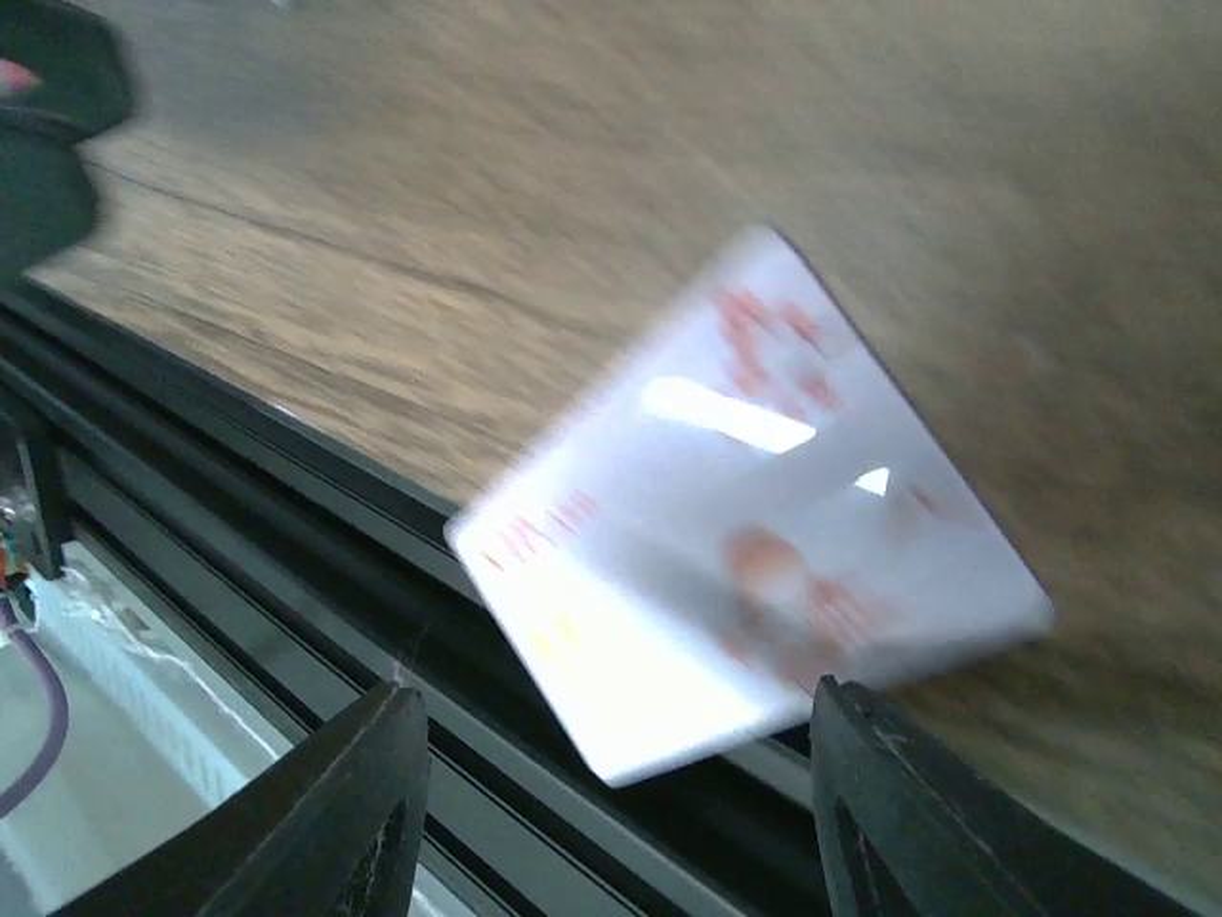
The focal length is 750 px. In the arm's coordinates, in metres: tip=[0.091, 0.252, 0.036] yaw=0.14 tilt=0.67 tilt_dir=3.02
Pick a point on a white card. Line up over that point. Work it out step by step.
White card: pixel (739, 526)
Going straight down, the gripper lands at: (710, 654)
Gap right in the image ≈ 0.004 m
Gap up in the image ≈ 0.022 m
Image right, in the arm's axes = (cos(yaw), sin(yaw)) = (cos(0.14), sin(0.14)) = (0.990, 0.140)
Image up, in the arm's axes = (-sin(yaw), cos(yaw)) = (-0.140, 0.990)
Move = gap right * image right + gap up * image up = 0.004 * (0.990, 0.140) + 0.022 * (-0.140, 0.990) = (0.001, 0.022) m
Target = tip + move = (0.091, 0.252) + (0.001, 0.022) = (0.092, 0.274) m
Length of the move = sqrt(0.001^2 + 0.022^2) = 0.022 m
Lined up already (within 0.02 m)? 0.022 >= 0.02, so no
